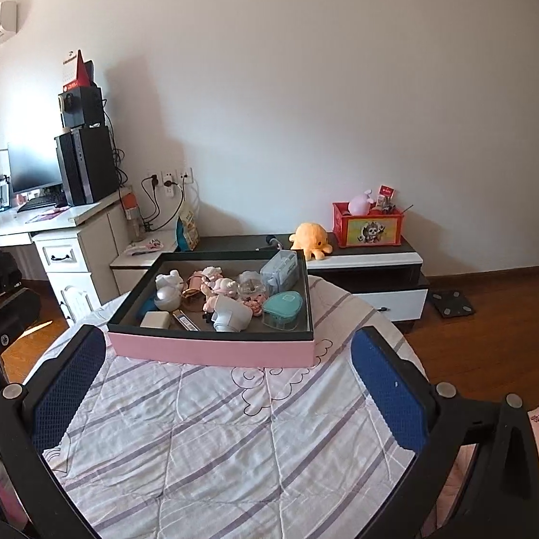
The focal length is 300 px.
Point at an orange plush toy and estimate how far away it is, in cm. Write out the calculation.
Location: (309, 238)
Opposite edges: (296, 229), (325, 254)
Span in pixels = √((325 - 296)² + (254 - 229)²) = 38 px
True span ≈ 17.0 cm
Distance from the camera = focal length · true span / span in pixels = 300 · 17.0 / 38 = 134.2 cm
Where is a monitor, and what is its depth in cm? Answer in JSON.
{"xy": [34, 164], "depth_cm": 144.8}
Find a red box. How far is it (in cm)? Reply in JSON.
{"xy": [373, 229], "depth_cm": 126.1}
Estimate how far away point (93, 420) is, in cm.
28.3
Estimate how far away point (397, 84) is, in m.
1.158
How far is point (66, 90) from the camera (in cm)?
115.7
